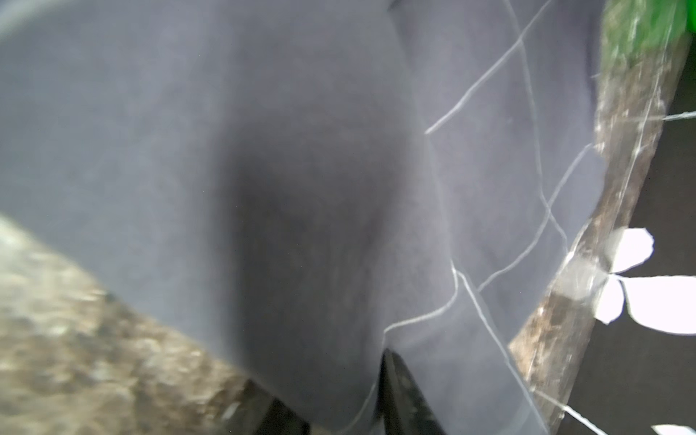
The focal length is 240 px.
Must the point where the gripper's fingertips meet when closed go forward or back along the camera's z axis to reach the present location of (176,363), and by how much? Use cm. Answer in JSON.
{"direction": "back", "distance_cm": 2.4}

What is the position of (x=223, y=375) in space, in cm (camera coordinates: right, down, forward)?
(-3.9, 4.6, 7.9)

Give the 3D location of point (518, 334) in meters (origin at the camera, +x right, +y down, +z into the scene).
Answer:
(0.129, 0.077, 0.180)

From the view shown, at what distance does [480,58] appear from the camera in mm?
90

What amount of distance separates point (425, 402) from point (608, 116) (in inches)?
10.18

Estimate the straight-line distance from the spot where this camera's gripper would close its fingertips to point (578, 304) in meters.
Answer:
0.318

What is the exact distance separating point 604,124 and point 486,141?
6.96 inches

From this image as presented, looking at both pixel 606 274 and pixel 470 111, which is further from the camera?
pixel 606 274

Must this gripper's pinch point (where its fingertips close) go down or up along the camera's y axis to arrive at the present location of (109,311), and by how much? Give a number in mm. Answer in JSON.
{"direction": "up", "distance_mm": 30}

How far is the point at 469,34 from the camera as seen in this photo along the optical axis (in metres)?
0.085

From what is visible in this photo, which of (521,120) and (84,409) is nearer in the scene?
(84,409)

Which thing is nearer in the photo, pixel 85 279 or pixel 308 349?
pixel 85 279

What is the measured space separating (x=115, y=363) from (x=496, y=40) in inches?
6.15

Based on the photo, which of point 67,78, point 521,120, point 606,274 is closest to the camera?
point 67,78

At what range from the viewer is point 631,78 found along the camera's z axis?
208 mm

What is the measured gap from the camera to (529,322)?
0.197 m

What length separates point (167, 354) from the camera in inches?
2.73

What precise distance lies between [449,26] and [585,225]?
0.788 ft

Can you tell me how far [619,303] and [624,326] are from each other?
2.8 cm

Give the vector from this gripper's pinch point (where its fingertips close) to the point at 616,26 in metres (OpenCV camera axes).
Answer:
(0.189, -0.178, 0.074)

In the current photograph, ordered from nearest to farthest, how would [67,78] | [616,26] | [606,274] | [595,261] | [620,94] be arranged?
[67,78] < [616,26] < [620,94] < [595,261] < [606,274]

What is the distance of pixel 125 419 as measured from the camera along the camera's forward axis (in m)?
0.067

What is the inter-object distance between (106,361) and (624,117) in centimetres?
37.1

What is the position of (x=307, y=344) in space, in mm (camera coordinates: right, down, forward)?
(-12, 38, 82)

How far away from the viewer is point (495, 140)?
3.96 inches

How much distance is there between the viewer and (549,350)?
0.811 feet

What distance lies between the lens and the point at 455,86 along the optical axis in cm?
8.7
